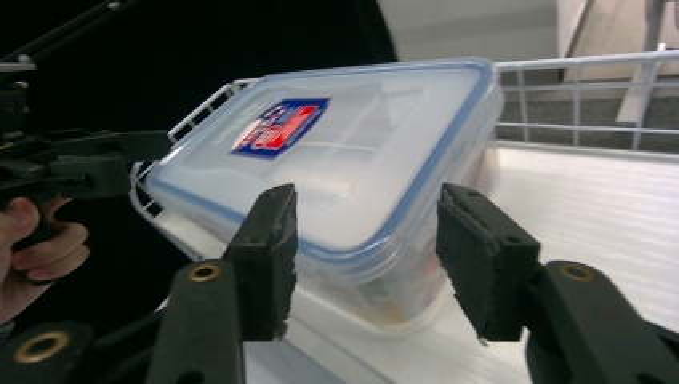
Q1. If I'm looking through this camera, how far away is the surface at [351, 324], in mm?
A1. 167 mm

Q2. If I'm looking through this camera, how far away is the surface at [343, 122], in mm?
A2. 176 mm

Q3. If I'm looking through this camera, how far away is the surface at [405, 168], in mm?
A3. 131 mm

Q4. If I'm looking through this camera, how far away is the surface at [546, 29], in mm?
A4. 1397 mm

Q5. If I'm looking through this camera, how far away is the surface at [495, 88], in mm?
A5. 146 mm

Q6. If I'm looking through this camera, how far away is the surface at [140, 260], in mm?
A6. 1061 mm

